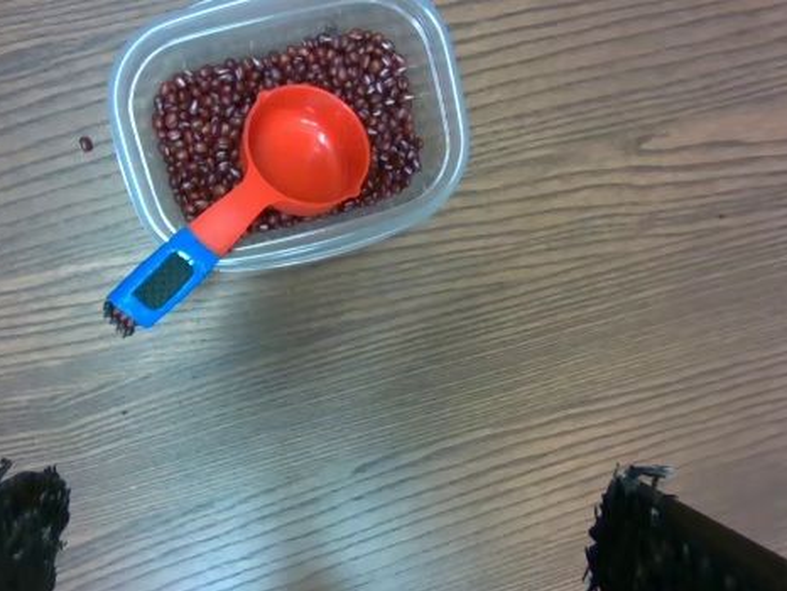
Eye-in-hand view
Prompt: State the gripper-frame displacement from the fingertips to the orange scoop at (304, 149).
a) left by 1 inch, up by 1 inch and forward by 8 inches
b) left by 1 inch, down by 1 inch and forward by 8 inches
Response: a)

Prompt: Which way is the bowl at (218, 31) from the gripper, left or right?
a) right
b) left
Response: b)

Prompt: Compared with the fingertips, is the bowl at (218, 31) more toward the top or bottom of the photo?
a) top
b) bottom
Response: a)

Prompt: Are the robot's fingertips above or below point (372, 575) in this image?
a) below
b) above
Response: b)

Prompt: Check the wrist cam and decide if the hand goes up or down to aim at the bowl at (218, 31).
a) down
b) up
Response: b)

